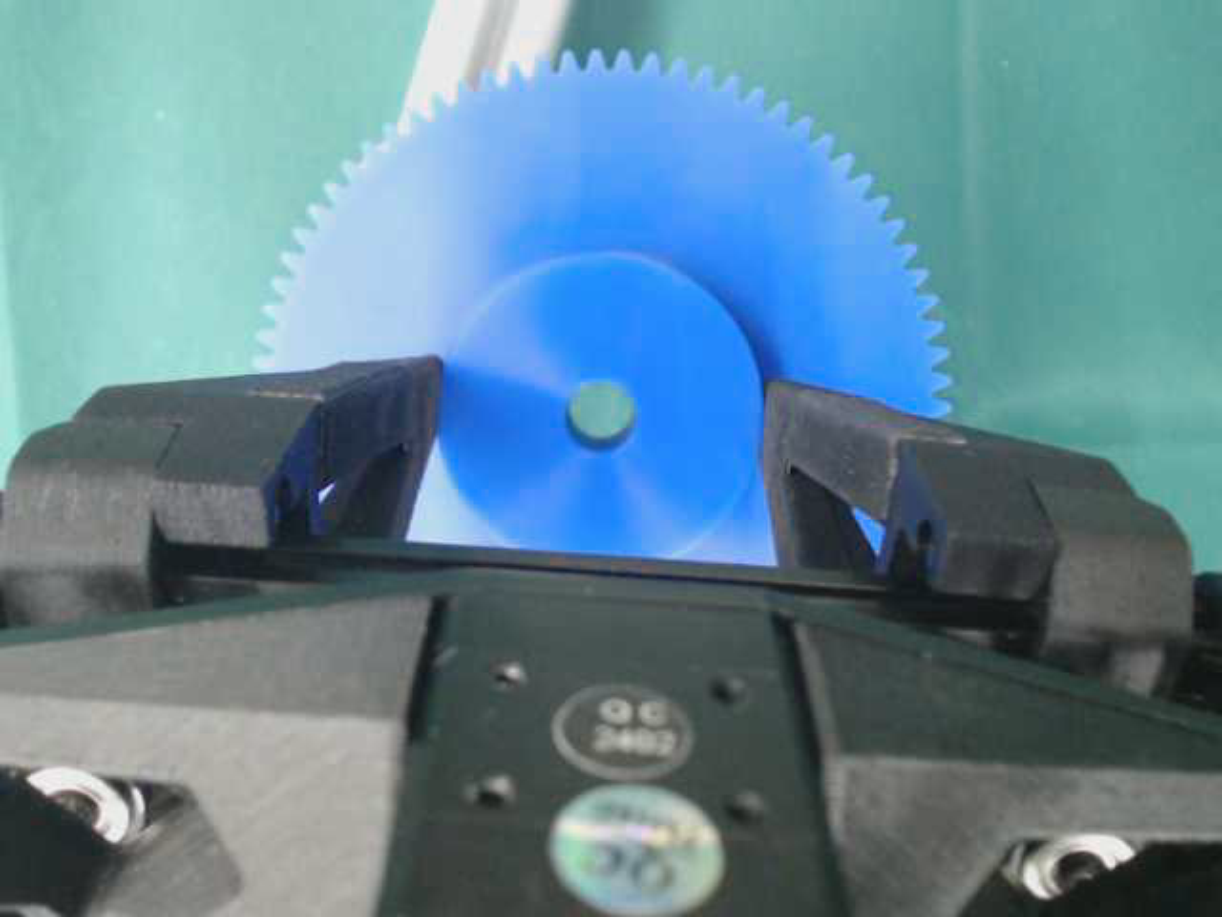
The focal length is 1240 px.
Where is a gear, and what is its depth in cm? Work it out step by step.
Location: (621, 247)
Opposite edges: (430, 122), (763, 493)
Apparent size = √((763 − 430)² + (493 − 122)²) = 499 px
Real size ≈ 7.1 cm
Depth = focal length × real size ÷ apparent size = 1240 × 7.1 ÷ 499 = 17.6 cm
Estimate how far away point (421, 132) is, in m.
0.174
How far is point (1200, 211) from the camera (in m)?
0.322
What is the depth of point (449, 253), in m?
0.177
